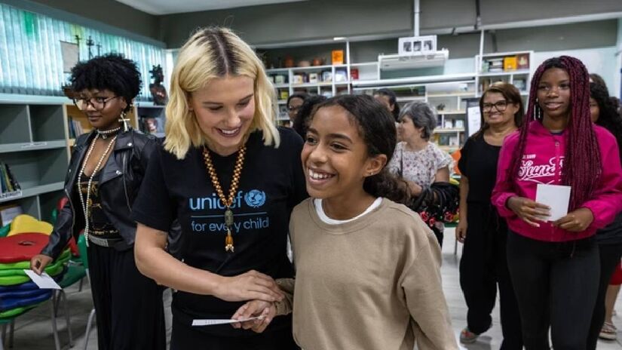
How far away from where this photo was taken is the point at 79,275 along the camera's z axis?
295 cm

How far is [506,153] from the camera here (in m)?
1.93

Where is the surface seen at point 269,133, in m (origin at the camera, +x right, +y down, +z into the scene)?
(-0.11, -0.11, 1.07)

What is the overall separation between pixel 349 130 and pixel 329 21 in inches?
271

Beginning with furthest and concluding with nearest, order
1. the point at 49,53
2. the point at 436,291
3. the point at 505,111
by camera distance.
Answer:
the point at 49,53 → the point at 505,111 → the point at 436,291

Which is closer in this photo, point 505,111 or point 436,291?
point 436,291

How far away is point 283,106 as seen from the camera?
27.7 ft

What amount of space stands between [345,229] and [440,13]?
695 centimetres

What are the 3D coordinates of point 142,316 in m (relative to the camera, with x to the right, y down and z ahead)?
(-0.73, 0.61, 1.76)

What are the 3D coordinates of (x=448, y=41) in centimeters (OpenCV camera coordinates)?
(272, -263, 805)

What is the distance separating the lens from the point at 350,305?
3.22ft

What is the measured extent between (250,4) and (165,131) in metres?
7.03

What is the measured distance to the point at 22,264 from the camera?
228 cm

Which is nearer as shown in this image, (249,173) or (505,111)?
(249,173)

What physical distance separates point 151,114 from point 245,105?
6051 mm

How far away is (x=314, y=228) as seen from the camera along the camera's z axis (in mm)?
1060

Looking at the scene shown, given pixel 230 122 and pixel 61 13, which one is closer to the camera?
pixel 230 122

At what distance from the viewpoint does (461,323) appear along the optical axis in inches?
118

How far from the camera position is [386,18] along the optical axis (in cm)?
715

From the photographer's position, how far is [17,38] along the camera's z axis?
4664 millimetres

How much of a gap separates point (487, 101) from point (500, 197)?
2.73 ft

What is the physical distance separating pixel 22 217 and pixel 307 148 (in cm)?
306

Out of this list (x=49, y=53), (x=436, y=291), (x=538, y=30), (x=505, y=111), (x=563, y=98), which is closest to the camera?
(x=436, y=291)
